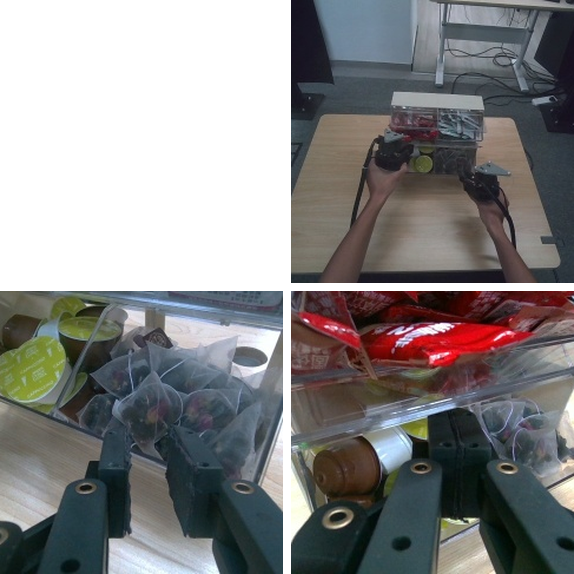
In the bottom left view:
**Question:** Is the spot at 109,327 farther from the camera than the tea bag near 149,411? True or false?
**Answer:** true

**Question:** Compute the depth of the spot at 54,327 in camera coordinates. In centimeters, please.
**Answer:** 22.1 cm

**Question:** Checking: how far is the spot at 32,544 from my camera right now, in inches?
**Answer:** 2.4 in

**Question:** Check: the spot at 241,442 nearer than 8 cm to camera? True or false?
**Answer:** false

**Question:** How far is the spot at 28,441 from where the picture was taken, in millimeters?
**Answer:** 253 mm

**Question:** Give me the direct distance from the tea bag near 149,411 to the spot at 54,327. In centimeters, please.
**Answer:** 12.6 cm

